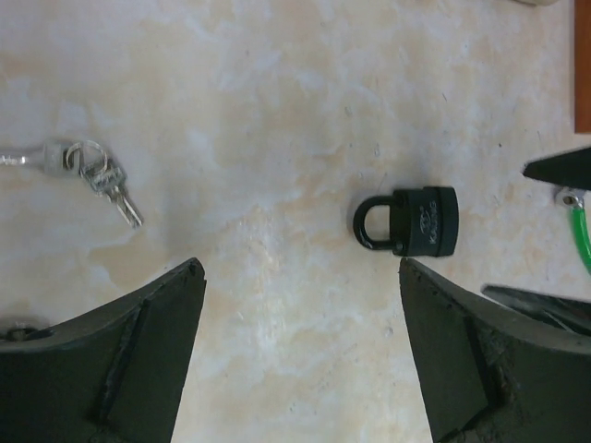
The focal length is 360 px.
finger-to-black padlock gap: 15.3 cm
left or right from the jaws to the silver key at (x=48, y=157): left
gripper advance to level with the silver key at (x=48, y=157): 5.7 cm
